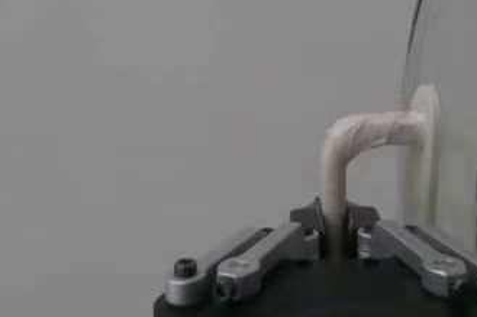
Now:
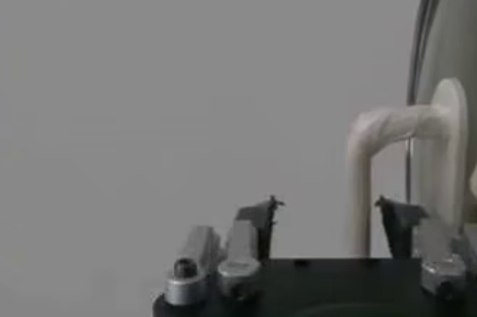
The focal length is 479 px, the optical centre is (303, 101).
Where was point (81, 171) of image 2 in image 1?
[149, 133]
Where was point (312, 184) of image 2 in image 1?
[363, 182]
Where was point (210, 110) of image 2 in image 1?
[280, 96]
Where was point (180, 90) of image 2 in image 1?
[255, 72]
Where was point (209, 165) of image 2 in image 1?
[269, 148]
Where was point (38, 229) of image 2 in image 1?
[99, 181]
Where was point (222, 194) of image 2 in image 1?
[276, 177]
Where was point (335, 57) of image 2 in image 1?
[406, 64]
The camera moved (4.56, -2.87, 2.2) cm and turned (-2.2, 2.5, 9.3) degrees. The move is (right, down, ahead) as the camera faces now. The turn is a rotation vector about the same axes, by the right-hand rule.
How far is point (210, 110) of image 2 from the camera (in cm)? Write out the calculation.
Match in image 1: (280, 96)
Lens distortion: small
Corrected for the turn = (280, 96) rotated by (2.2, -2.5, -9.3) degrees = (257, 83)
Parallax in x = 257 - 210 = 47 px
Pixels from centre = 257 - 303 = -46 px
Depth = (focal length * move right - pixels from centre * move ahead) / parallax = (479 * 4.56 - (-46) * 2.2) / 47 = (2184.24 - (-101.2)) / 47 = 2285.44 / 47 = 48.6 cm
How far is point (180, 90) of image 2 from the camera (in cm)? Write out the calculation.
Match in image 1: (255, 72)
Lens distortion: small
Corrected for the turn = (255, 72) rotated by (2.2, -2.5, -9.3) degrees = (228, 63)
Parallax in x = 228 - 180 = 48 px
Pixels from centre = 228 - 303 = -75 px
Depth = (focal length * move right - pixels from centre * move ahead) / parallax = (479 * 4.56 - (-75) * 2.2) / 48 = (2184.24 - (-165)) / 48 = 2349.24 / 48 = 48.9 cm
